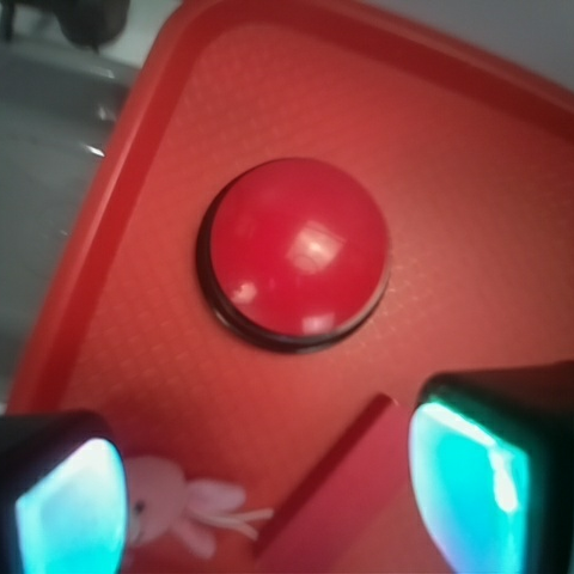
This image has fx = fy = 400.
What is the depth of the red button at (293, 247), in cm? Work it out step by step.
Real span: about 7.8 cm
Edges: (293, 159), (293, 349)
Span in pixels = 349 - 159 = 190 px
Depth = focal length * real span / span in pixels = 400 * 7.8 / 190 = 16.4 cm
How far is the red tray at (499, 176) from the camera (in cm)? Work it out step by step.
Real span: about 24.3 cm
Edges: (259, 506), (447, 38)
Span in pixels = sqrt((447 - 259)^2 + (506 - 38)^2) = 504 px
Depth = focal length * real span / span in pixels = 400 * 24.3 / 504 = 19.3 cm
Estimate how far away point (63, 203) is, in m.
0.207
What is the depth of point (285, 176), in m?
0.158
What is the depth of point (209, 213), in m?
0.165
